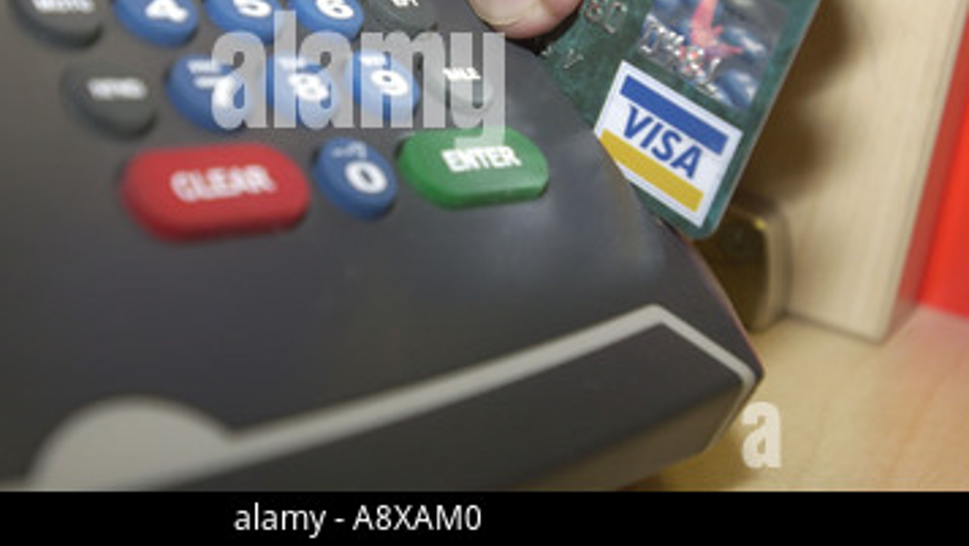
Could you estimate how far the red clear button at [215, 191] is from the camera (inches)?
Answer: 10.2 in
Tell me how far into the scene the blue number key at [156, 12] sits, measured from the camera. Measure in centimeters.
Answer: 28.4 cm
